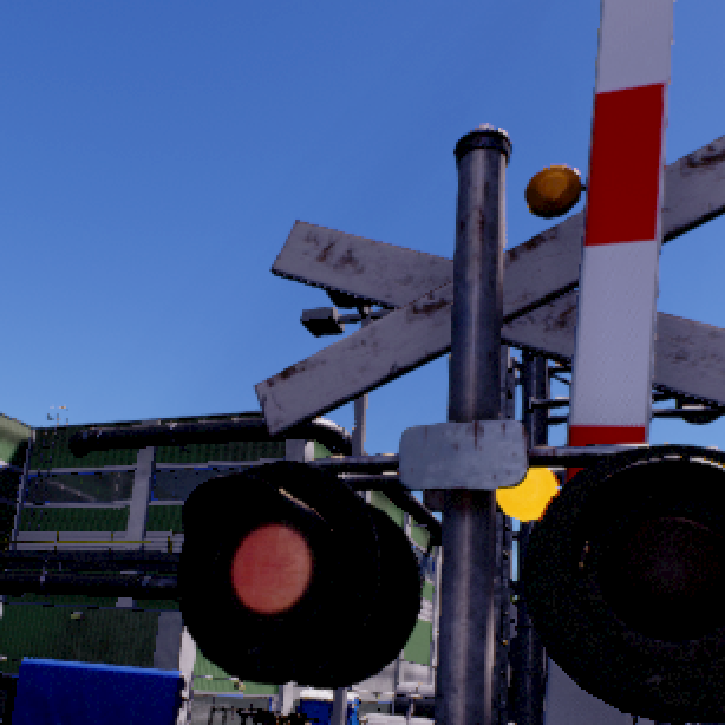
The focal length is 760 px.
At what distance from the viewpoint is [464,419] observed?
264 cm

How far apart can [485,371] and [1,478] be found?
3932cm

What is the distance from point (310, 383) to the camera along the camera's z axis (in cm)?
312

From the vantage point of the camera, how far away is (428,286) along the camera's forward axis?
3.16m

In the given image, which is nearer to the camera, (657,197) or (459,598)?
(459,598)

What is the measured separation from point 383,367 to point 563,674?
4.37 feet

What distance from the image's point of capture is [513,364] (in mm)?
13102

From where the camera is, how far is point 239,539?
2530mm

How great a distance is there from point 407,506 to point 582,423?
40.6 m

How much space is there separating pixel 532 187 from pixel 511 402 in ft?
35.8

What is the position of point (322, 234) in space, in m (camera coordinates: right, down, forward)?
(-0.19, -0.53, 3.46)

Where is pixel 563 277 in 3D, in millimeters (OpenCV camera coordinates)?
(719, -280, 2942)

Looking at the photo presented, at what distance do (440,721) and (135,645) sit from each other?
2368cm

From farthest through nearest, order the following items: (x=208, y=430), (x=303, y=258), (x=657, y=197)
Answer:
(x=208, y=430), (x=303, y=258), (x=657, y=197)

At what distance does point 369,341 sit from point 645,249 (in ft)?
3.37

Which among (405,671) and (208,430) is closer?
(208,430)

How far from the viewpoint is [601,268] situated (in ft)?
9.08

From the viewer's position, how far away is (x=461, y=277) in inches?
113

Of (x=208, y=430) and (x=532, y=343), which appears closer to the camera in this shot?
(x=532, y=343)

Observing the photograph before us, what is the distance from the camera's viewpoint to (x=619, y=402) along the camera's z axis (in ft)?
8.35

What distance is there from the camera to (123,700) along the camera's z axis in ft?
44.0

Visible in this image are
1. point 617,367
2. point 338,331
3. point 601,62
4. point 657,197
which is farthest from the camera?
point 338,331

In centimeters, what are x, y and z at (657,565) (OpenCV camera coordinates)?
(80, 56, 206)
